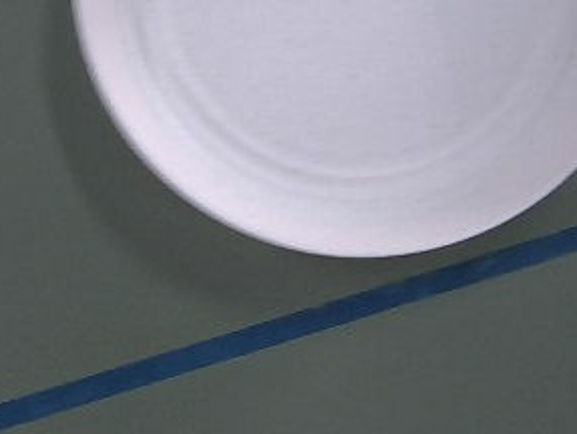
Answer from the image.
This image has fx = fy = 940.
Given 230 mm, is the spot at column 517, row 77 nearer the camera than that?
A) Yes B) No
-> B) No
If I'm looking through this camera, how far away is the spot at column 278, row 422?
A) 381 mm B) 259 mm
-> A) 381 mm
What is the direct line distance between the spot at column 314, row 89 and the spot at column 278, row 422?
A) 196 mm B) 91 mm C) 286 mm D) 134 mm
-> D) 134 mm
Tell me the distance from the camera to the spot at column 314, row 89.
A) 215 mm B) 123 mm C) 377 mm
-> C) 377 mm
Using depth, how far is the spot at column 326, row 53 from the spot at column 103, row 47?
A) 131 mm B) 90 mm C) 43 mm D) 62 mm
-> B) 90 mm
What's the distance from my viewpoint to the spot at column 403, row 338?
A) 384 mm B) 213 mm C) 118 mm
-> A) 384 mm
